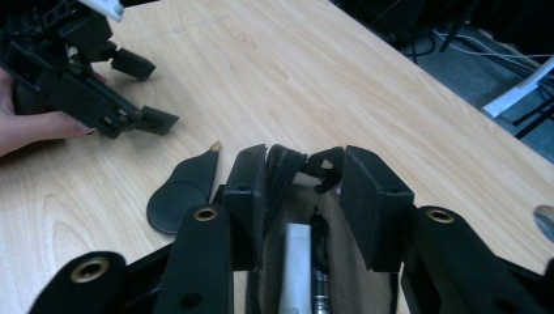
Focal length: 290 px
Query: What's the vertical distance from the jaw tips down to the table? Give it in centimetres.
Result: about 14.5 cm
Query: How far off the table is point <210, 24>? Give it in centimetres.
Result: about 0.0 cm
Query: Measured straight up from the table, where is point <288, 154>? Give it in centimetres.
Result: about 6.4 cm
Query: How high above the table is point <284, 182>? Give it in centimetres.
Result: about 7.3 cm
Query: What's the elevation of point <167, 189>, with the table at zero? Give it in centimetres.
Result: about 1.6 cm
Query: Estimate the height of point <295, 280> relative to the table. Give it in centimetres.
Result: about 2.1 cm
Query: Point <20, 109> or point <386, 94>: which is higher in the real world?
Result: point <20, 109>
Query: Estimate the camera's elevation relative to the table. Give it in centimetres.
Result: about 23.9 cm
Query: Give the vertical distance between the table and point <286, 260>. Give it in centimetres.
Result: about 1.9 cm
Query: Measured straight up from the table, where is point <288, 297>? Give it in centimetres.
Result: about 1.9 cm
